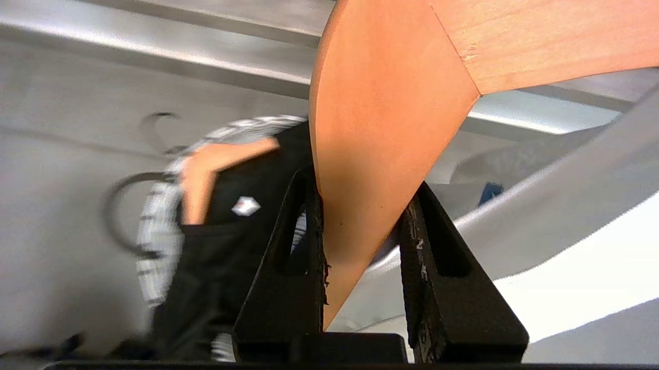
larger camera distance the spot at <176, 256> or the spot at <299, 72> = the spot at <299, 72>
larger camera distance the spot at <106, 135> or the spot at <194, 226> = the spot at <106, 135>
larger camera distance the spot at <228, 217> or the spot at <610, 100> = the spot at <610, 100>
Euclidean the spot at <194, 226>–the spot at <228, 217> = 2 inches
3D dist the spot at <299, 72> to the spot at <106, 135> = 20 inches
